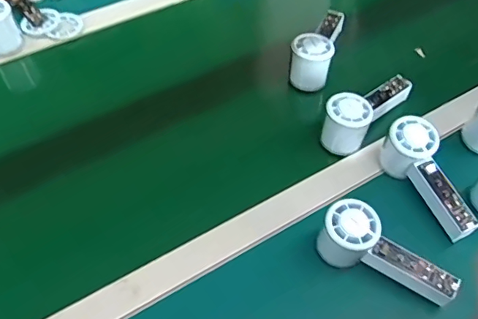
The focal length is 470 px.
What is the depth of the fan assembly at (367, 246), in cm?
49.6
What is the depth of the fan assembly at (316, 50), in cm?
68.5
